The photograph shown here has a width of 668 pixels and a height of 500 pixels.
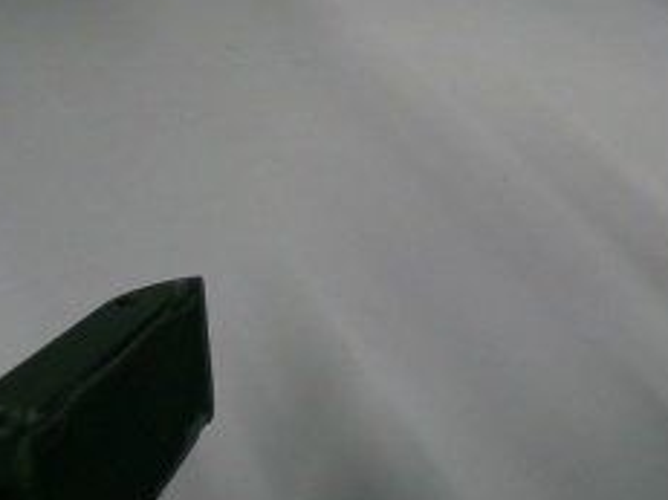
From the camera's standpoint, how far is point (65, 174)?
0.174 metres

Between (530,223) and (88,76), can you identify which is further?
(88,76)

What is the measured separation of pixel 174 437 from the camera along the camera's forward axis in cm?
7.4

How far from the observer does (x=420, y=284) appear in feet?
0.443

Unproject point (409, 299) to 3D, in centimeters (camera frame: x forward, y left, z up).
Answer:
(13.4, -1.6, -1.1)

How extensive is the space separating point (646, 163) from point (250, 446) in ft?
0.353

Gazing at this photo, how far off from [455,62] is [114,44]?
0.102 m

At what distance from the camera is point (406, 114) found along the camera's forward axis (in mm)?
162

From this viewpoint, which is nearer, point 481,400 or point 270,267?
point 481,400

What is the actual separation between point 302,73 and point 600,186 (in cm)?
8.7

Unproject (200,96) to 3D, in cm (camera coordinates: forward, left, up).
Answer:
(18.0, 3.5, 4.2)

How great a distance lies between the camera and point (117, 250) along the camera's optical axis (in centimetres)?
15.7

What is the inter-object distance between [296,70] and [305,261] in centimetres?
6.3

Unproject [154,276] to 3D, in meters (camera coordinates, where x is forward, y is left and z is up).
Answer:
(0.151, 0.039, -0.006)

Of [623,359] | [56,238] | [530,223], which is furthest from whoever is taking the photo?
[56,238]

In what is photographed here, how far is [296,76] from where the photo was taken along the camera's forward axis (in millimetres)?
177

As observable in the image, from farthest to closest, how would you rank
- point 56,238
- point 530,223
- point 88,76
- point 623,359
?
point 88,76
point 56,238
point 530,223
point 623,359

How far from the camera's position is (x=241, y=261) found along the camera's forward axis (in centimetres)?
14.8

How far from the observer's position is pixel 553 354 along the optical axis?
120mm

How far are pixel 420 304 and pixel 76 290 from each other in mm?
78

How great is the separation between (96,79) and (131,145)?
0.102 feet

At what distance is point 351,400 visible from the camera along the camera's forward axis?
0.125 meters

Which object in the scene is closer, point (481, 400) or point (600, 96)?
point (481, 400)
